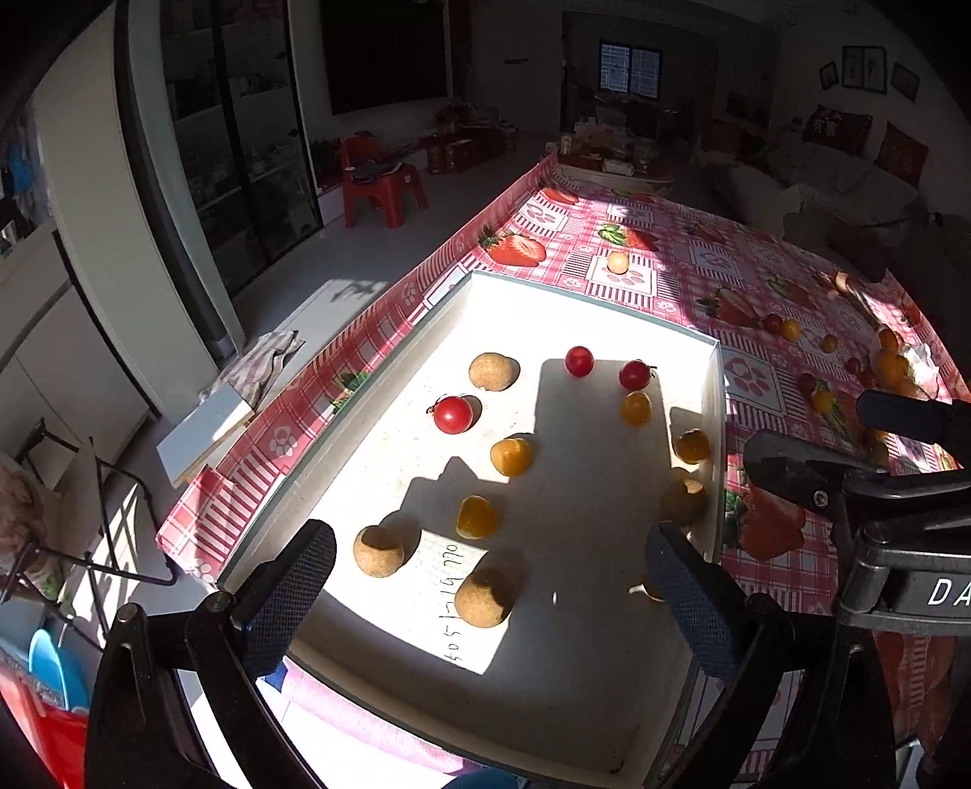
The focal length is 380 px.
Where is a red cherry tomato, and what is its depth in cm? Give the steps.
Pixel: (453, 412)
Opposite edges: (442, 398), (463, 432)
Size in the image = √((463 - 442)² + (432 - 398)²) = 40 px
Real size ≈ 2.3 cm
Depth = focal length × real size / size in the image = 380 × 2.3 / 40 = 21.8 cm
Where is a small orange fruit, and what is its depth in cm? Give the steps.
Pixel: (510, 456)
Opposite edges: (494, 465), (530, 447)
Size in the image = √((530 - 494)² + (465 - 447)²) = 40 px
Real size ≈ 2.2 cm
Depth = focal length × real size / size in the image = 380 × 2.2 / 40 = 20.9 cm
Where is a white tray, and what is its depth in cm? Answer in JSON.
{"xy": [571, 691], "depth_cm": 13.1}
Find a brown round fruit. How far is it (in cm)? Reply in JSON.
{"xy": [379, 551], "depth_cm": 15.4}
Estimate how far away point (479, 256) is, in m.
0.356
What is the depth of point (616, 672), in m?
0.135
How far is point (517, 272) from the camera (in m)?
0.362
